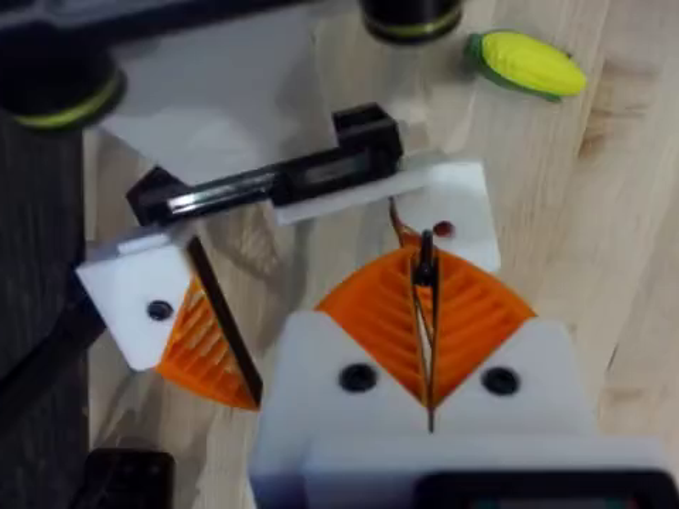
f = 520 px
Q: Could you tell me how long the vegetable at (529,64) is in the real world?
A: 88 mm
